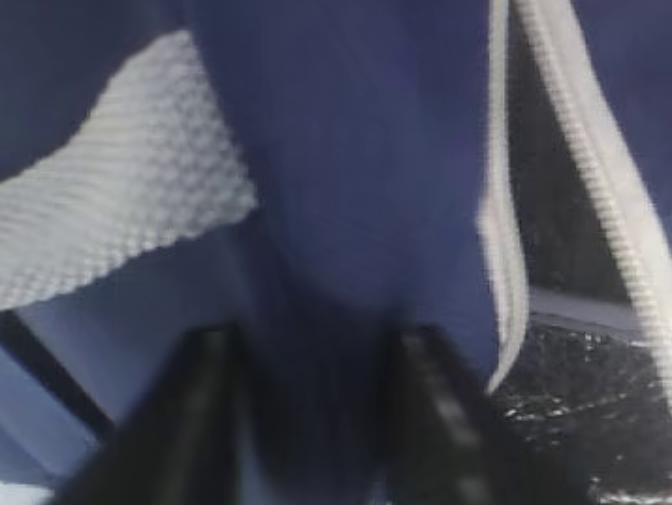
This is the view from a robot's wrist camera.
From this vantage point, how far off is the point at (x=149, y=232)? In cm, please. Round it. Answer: roughly 10 cm
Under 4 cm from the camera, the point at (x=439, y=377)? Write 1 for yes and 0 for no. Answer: 0
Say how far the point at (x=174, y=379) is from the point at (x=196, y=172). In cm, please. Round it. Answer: roughly 2 cm
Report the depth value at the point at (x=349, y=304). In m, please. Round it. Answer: roughly 0.11 m
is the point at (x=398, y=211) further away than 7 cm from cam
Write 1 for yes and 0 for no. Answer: 1
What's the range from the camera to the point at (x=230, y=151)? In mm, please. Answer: roughly 100 mm
